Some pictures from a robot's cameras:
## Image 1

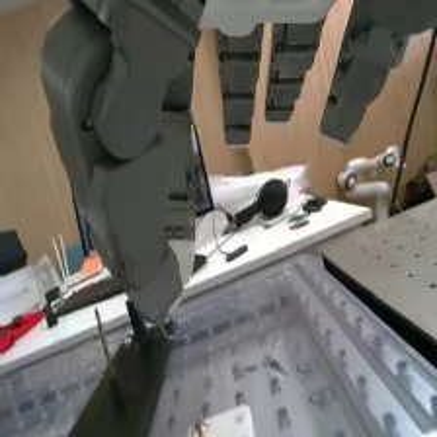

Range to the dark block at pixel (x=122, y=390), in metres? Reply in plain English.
Seen from the camera, the dark block at pixel (x=122, y=390) lies at a depth of 0.22 metres.
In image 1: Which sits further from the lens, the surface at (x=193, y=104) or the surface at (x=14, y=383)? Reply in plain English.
Between the surface at (x=14, y=383) and the surface at (x=193, y=104), the greater distance from the camera belongs to the surface at (x=193, y=104).
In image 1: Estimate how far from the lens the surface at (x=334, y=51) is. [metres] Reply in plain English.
The surface at (x=334, y=51) has a depth from the camera of 2.44 metres.
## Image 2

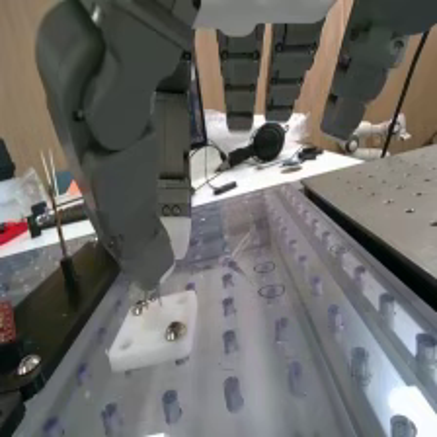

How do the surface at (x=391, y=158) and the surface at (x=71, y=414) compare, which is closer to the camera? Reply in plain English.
Of the surface at (x=391, y=158) and the surface at (x=71, y=414), the camera is closer to the surface at (x=71, y=414).
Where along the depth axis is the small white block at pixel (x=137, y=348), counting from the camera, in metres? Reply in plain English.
From where the picture was taken, the small white block at pixel (x=137, y=348) is about 0.12 metres away.
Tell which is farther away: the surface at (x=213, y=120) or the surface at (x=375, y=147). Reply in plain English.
Of the surface at (x=213, y=120) and the surface at (x=375, y=147), the more remote from the camera is the surface at (x=375, y=147).
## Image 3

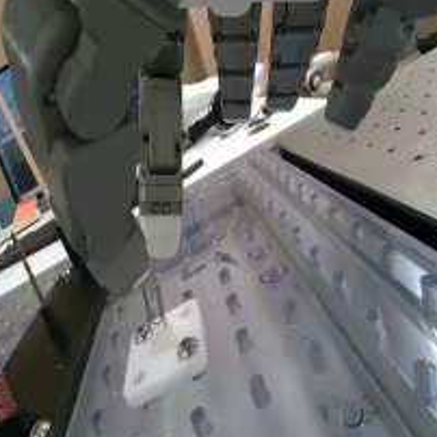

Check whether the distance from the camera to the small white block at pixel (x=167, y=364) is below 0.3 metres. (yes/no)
yes
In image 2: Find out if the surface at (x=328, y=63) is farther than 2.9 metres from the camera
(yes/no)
no
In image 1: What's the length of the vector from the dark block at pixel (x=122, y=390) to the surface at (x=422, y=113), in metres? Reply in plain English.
Straight-line distance, the dark block at pixel (x=122, y=390) to the surface at (x=422, y=113): 3.32 metres.
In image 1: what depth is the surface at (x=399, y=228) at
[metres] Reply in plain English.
The range from the camera to the surface at (x=399, y=228) is 0.32 metres.
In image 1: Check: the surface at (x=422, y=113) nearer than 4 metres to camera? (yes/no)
yes
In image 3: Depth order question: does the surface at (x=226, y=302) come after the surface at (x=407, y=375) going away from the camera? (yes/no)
yes
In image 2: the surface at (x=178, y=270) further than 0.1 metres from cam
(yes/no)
yes
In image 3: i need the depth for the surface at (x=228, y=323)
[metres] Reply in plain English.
The camera sees the surface at (x=228, y=323) at a depth of 0.15 metres.
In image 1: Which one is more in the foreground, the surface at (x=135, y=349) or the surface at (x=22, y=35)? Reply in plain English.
Looking at the surface at (x=135, y=349) and the surface at (x=22, y=35), what sits nearer the lens is the surface at (x=135, y=349).
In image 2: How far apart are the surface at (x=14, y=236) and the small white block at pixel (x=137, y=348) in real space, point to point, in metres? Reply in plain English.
A straight line from the surface at (x=14, y=236) to the small white block at pixel (x=137, y=348) would be 0.94 metres long.
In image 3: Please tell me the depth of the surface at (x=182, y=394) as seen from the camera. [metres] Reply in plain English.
The distance between the lens and the surface at (x=182, y=394) is 0.13 metres.
